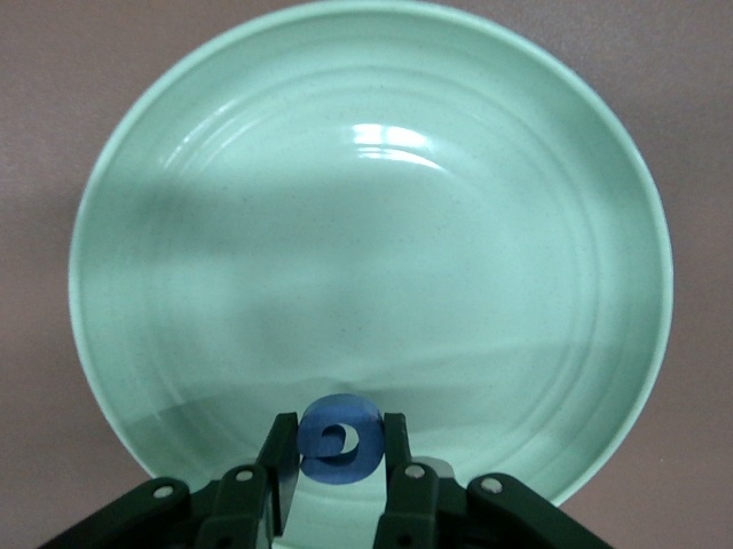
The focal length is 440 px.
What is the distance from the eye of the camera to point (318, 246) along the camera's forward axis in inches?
6.38

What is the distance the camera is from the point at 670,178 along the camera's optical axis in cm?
15.6

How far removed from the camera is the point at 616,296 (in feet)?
0.497

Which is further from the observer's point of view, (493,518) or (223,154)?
(223,154)

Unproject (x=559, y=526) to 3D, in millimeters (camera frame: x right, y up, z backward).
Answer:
(40, -53, -93)

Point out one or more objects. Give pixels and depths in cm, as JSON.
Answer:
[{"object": "green plate", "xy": [367, 229], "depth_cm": 16.0}]

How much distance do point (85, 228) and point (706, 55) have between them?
0.209 metres

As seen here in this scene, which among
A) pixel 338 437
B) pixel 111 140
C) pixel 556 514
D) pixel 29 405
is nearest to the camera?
pixel 556 514

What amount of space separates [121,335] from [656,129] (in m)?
0.201

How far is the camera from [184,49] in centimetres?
14.8

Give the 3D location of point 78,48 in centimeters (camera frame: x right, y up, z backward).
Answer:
(-9.8, 7.7, -14.9)

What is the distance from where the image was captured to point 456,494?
113 mm

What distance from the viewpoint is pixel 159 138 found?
0.138 meters

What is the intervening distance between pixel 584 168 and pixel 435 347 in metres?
0.081

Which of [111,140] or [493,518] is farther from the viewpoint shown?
[111,140]

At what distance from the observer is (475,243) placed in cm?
15.9

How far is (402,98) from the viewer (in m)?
0.146

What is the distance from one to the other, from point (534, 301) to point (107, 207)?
0.491 ft
